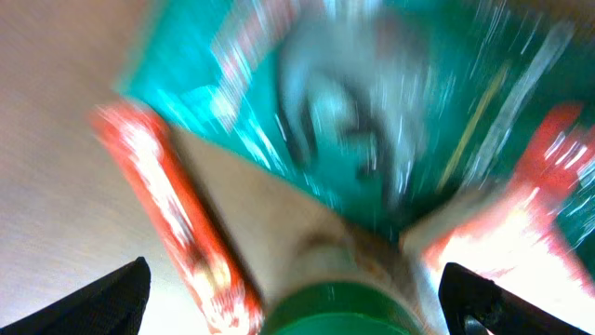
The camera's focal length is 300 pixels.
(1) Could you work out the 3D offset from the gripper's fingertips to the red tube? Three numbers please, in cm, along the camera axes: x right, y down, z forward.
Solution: (-6.5, -0.9, 7.3)
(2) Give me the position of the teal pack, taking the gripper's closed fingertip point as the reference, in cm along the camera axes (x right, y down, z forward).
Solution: (4.2, -6.4, 6.7)
